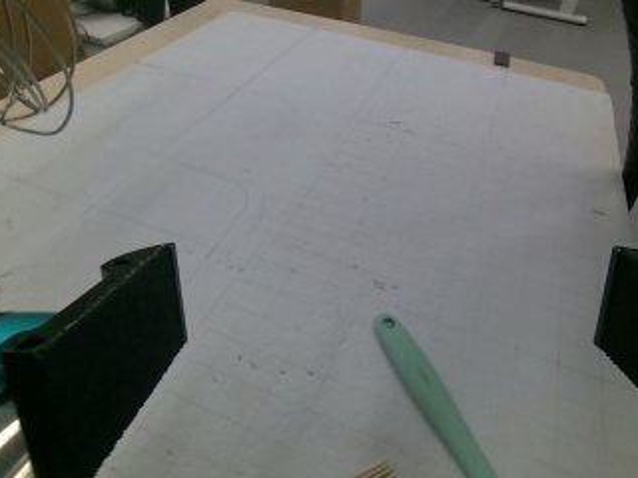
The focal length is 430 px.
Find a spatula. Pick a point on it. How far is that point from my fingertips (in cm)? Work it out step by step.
Where the fingertips would meet: at (384, 266), depth: about 11.4 cm
Spatula: at (433, 393), depth: about 22.4 cm
Forward = object depth - fingertip depth = 22.4 - 11.4 = 11.0 cm
Right of the fingertips: about 3.5 cm
Down from the fingertips: about 7.3 cm
Distance = sqrt(forward^2 + right^2 + down^2) = sqrt(11.0^2 + 3.5^2 + 7.3^2) = 13.7 cm
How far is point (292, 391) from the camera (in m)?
0.225
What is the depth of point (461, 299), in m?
0.275
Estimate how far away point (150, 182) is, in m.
0.334
